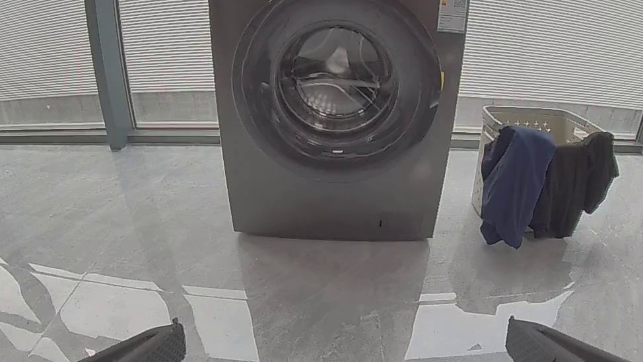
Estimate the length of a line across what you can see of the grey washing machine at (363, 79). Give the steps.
Real size ~ 57.7 cm
Edges: (214, 75), (458, 82)
Size in pixels = sqrt((458 - 214)**2 + (82 - 75)**2) = 244 px
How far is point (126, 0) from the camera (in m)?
1.374
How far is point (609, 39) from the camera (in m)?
1.466
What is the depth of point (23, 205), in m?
1.056
